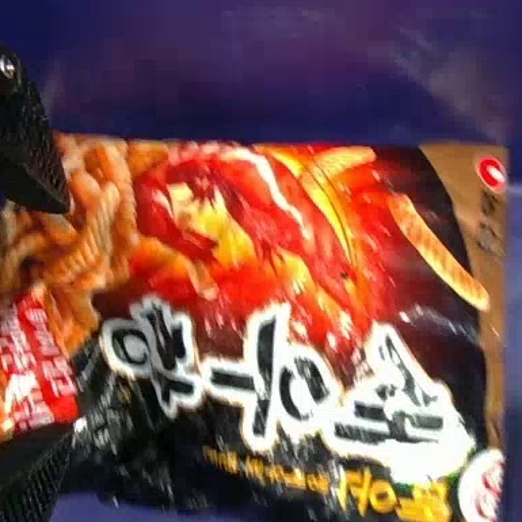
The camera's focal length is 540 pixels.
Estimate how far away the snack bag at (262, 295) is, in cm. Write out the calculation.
Real span ≈ 13.5 cm
Opposite edges: (210, 509), (299, 145)
Span in the image = √((299 - 210)² + (509 - 145)²) = 375 px
Distance from the camera = focal length · real span / span in the image = 540 · 13.5 / 375 = 19.4 cm
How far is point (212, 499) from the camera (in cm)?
19.0
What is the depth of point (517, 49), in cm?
16.6
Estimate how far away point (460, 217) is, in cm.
19.1
